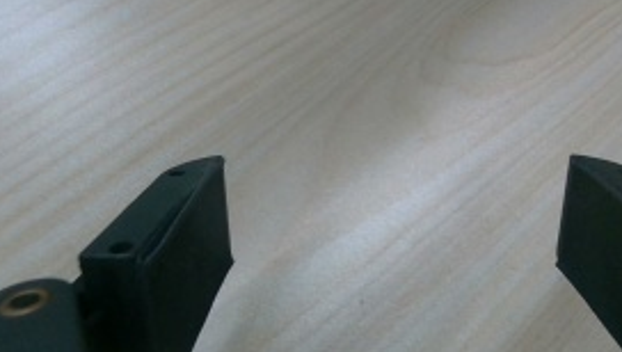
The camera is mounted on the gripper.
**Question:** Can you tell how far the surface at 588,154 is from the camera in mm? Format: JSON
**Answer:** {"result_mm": 141}

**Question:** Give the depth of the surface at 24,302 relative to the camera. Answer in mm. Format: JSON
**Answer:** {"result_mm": 68}

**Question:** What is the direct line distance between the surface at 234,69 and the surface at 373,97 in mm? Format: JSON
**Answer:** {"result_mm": 46}

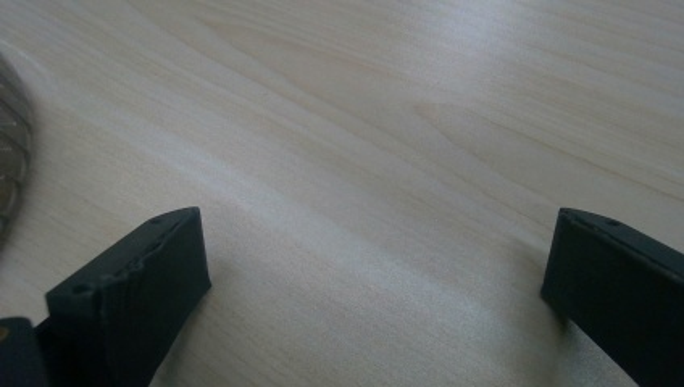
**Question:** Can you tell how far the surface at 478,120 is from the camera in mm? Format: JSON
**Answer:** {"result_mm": 123}

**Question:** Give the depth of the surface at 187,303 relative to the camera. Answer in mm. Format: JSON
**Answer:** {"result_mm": 75}

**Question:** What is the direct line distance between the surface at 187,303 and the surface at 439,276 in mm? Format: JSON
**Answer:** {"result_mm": 64}

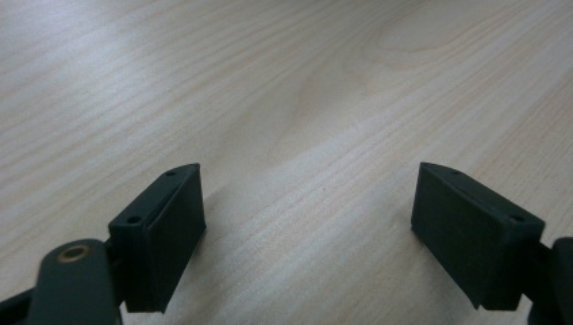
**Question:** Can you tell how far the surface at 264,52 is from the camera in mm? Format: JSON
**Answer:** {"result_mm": 148}

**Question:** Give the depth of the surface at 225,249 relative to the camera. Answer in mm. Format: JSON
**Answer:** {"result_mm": 101}

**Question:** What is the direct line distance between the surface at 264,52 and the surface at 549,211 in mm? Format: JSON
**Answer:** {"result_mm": 138}

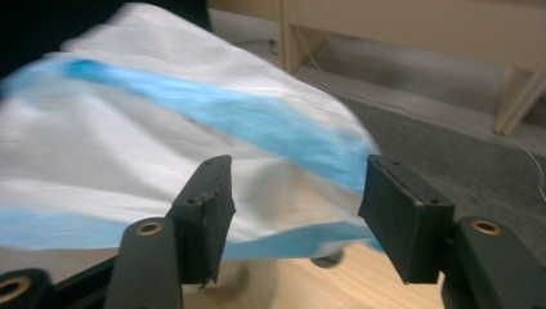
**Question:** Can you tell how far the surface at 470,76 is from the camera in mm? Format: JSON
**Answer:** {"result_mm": 1679}

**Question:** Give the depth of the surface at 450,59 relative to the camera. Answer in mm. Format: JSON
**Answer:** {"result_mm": 1815}

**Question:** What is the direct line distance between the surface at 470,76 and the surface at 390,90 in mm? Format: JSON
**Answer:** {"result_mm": 520}

